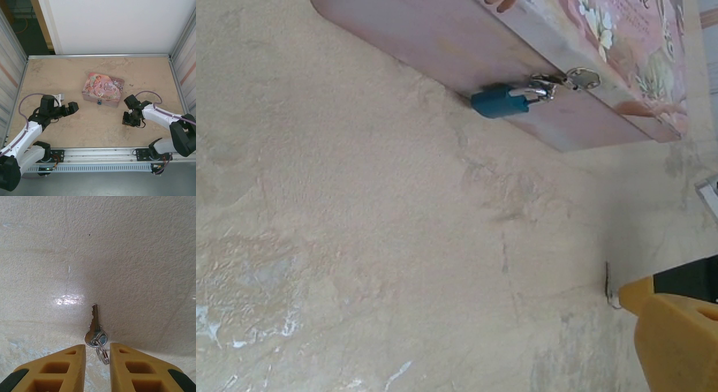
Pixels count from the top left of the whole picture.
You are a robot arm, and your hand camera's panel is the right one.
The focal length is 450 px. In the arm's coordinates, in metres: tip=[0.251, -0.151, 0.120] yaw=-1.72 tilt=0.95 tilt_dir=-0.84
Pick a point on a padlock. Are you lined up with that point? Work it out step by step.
Padlock: pixel (502, 99)
Where the gripper would land, going straight down: (221, 287)
Offset right in the image ≈ 0.133 m
Offset up in the image ≈ 0.098 m
Image right, in the arm's axes = (cos(yaw), sin(yaw)) = (cos(-1.72), sin(-1.72)) = (-0.149, -0.989)
Image up, in the arm's axes = (-sin(yaw), cos(yaw)) = (0.989, -0.149)
Move = offset right × image right + offset up × image up = 0.133 × (-0.149, -0.989) + 0.098 × (0.989, -0.149) = (0.077, -0.146) m
Goal = tip + move = (0.251, -0.151) + (0.077, -0.146) = (0.328, -0.297) m
Distance to move = √(0.077² + (-0.146)²) = 0.165 m
Lined up (within 0.02 m)? 0.165 ≥ 0.02, so no
